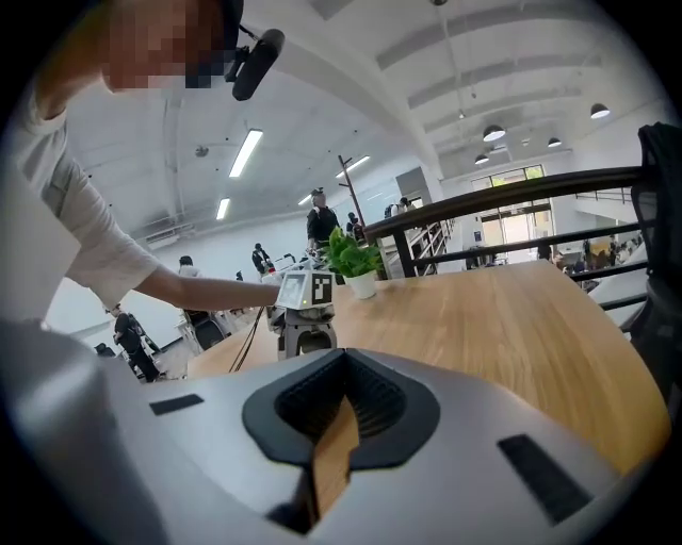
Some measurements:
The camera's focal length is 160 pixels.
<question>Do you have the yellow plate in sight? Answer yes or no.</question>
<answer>no</answer>
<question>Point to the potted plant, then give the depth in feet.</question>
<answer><355, 262>, 1.9 feet</answer>
